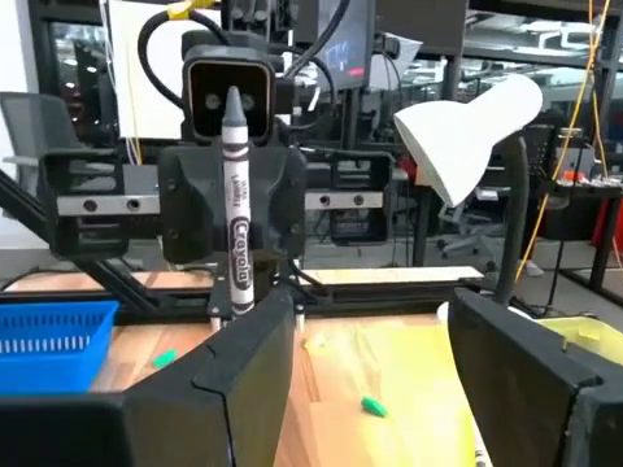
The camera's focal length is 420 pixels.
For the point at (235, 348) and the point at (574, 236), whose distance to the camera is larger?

the point at (574, 236)

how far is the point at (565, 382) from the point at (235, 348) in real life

5cm

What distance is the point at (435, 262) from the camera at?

313cm

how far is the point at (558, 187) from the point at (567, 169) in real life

18cm

